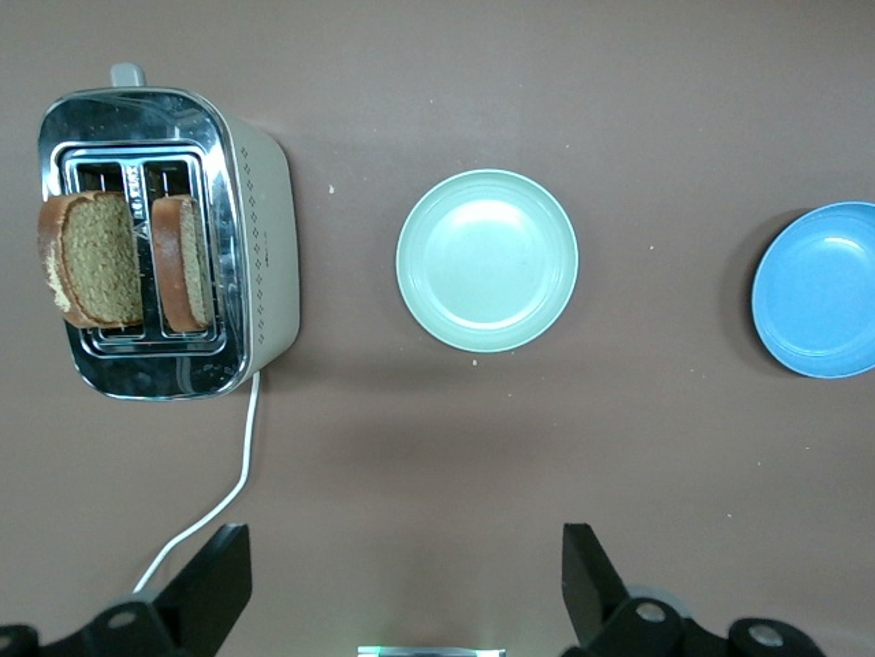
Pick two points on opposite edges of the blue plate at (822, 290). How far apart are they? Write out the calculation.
Actual span ~ 19.0 cm
Opposite edges: (812, 210), (812, 377)
Span in the image = 377 - 210 = 167 px
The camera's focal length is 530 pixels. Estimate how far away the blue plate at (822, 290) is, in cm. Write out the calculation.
Depth = focal length * actual span / span in the image = 530 * 19.0 / 167 = 60.3 cm
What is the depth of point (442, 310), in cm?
60.4
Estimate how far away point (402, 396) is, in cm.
63.4
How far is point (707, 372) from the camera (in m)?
0.629
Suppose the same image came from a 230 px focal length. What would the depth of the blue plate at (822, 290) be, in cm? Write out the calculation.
Depth = focal length * actual span / span in the image = 230 * 19.0 / 167 = 26.2 cm
